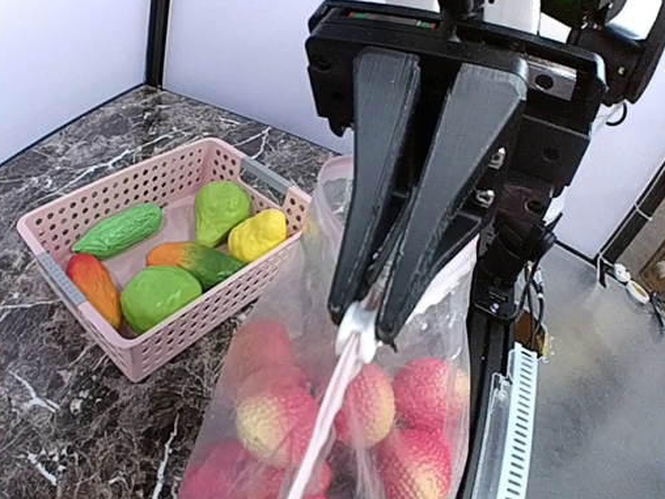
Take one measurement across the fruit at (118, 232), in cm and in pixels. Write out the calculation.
Physical size ≈ 4.0 cm
Edges: (111, 217), (126, 248)
Apparent size = sqrt((126 - 111)^2 + (248 - 217)^2) = 34 px
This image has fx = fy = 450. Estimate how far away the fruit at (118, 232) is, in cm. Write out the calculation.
Depth = focal length * physical size / apparent size = 450 * 4.0 / 34 = 52.9 cm
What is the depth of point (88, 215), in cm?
49.3
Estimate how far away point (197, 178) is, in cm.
60.6
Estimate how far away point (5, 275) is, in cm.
47.0
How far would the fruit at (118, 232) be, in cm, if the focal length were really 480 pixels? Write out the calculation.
Depth = focal length * physical size / apparent size = 480 * 4.0 / 34 = 56.5 cm
